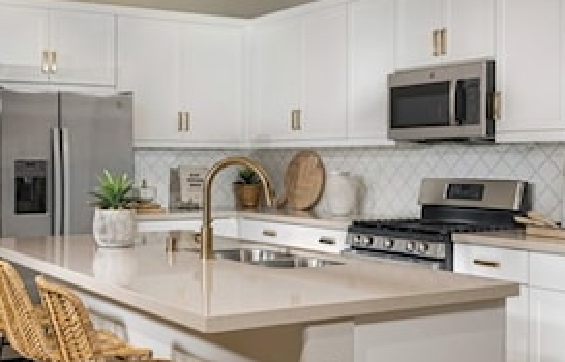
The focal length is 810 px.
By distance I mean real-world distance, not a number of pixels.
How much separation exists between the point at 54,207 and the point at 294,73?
6.37 ft

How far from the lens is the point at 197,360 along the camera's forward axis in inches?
105

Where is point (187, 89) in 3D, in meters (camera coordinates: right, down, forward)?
(-0.71, -0.68, 5.99)

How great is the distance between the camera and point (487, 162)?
4737 mm

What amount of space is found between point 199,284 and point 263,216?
11.0ft

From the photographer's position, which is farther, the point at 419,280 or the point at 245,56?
the point at 245,56

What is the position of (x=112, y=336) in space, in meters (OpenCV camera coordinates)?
(-0.64, 0.59, 3.04)

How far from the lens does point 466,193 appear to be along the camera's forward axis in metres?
4.77

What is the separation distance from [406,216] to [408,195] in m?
0.14

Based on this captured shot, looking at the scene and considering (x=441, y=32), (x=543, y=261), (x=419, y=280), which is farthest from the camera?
(x=441, y=32)

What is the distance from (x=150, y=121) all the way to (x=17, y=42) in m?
1.10

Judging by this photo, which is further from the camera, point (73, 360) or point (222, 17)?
point (222, 17)

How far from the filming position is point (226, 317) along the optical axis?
1965 millimetres

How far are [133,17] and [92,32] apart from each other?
34 cm

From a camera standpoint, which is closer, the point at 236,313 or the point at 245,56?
the point at 236,313

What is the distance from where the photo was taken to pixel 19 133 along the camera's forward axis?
489 centimetres

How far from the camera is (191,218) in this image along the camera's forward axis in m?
5.68

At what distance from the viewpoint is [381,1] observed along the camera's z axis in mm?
4993

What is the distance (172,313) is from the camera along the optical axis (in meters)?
2.07

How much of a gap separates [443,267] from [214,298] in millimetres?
2183

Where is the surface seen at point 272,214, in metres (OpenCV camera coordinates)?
(-0.08, 0.23, 5.79)

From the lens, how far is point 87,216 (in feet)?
17.0

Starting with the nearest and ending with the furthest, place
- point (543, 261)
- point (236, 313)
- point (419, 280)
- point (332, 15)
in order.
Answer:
1. point (236, 313)
2. point (419, 280)
3. point (543, 261)
4. point (332, 15)
